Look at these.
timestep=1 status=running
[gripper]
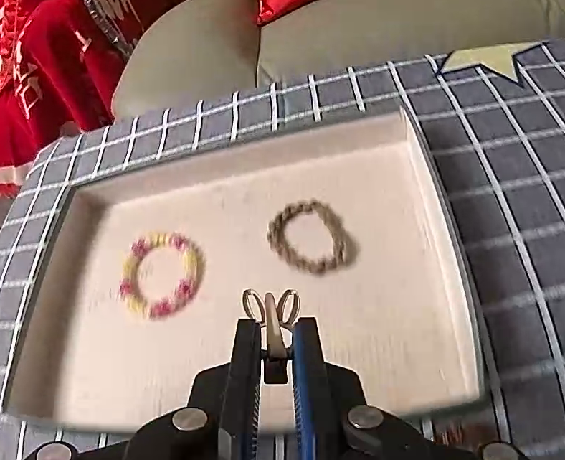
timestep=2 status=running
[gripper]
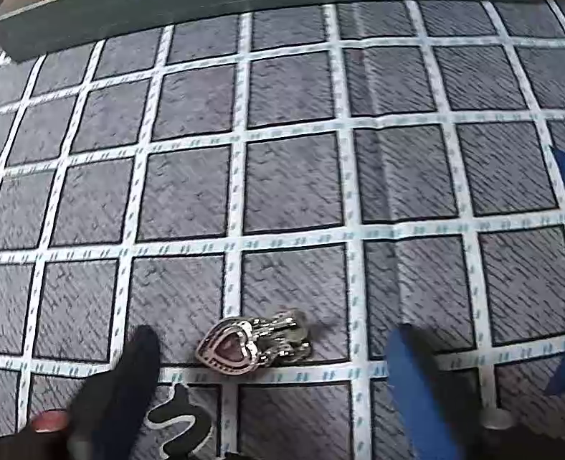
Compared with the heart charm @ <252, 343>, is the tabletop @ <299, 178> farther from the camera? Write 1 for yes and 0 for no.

1

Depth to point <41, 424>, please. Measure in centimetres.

The camera's distance to point <41, 424> comes out to 7.1 cm.

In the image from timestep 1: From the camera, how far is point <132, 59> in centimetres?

Relative to the camera, point <132, 59> sits at a depth of 70.6 cm.

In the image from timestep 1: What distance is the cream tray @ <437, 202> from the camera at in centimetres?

Looking through the camera, the cream tray @ <437, 202> is about 25.0 cm away.

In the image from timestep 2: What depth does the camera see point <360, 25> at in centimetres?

Seen from the camera, point <360, 25> lies at a depth of 17.8 cm.

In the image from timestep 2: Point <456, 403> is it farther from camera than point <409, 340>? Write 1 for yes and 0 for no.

0

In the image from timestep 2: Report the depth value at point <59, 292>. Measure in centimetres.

The photo places point <59, 292> at a depth of 14.8 cm.

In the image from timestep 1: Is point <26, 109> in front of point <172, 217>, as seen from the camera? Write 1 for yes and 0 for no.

0

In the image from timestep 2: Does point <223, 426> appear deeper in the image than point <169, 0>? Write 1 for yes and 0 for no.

0

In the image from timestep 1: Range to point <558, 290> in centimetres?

Point <558, 290> sits 22.0 cm from the camera.

